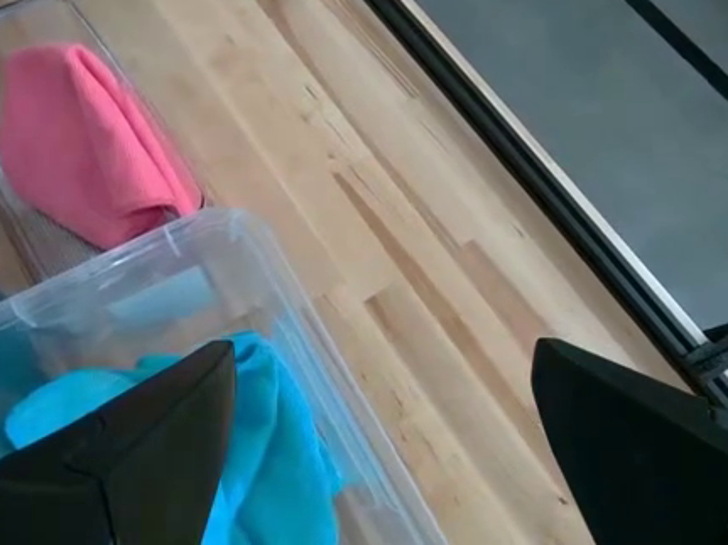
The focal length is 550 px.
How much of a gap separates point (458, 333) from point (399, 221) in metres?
0.109

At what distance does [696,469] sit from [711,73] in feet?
6.606

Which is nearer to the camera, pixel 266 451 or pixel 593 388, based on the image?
pixel 593 388

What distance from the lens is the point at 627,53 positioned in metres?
1.683

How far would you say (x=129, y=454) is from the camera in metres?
0.062

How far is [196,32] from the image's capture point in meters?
0.533

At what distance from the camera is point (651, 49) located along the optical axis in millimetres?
1698

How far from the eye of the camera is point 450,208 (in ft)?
1.613

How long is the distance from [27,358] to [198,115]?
275mm

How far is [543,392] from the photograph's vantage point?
0.342 ft

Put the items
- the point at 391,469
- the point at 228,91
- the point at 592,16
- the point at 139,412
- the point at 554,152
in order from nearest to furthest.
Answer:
1. the point at 139,412
2. the point at 391,469
3. the point at 228,91
4. the point at 554,152
5. the point at 592,16

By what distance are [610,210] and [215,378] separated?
61.72 inches

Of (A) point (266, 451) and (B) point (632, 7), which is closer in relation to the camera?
(A) point (266, 451)

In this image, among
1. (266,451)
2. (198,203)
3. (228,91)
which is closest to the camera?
(266,451)

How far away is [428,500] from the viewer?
0.409 m

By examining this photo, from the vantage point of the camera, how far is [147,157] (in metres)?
0.390

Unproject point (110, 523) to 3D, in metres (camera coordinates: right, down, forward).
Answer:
(-0.028, 0.028, 0.059)

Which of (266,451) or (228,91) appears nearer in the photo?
(266,451)

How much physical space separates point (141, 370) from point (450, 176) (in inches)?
12.14

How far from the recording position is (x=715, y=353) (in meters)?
0.432

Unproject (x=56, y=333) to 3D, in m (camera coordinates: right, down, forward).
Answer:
(-0.184, 0.036, 0.318)

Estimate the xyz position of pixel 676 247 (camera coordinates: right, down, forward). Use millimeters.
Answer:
(817, -67, 1472)

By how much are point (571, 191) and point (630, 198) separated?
115.3cm
